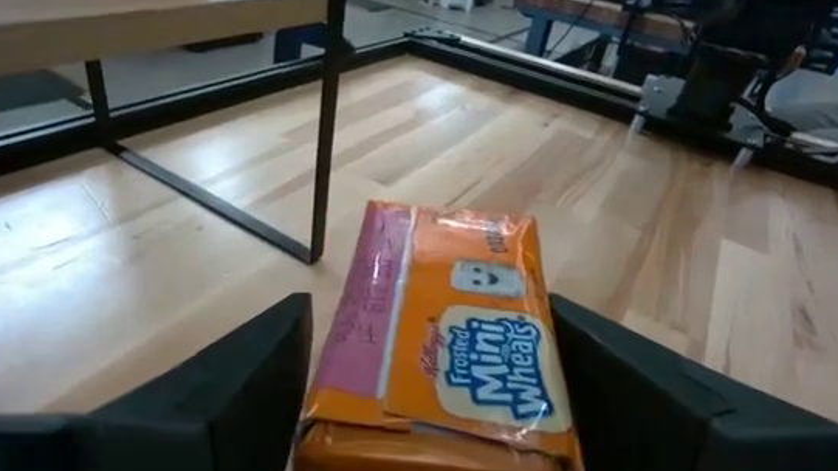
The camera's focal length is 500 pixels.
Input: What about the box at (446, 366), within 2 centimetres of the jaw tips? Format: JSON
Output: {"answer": false}
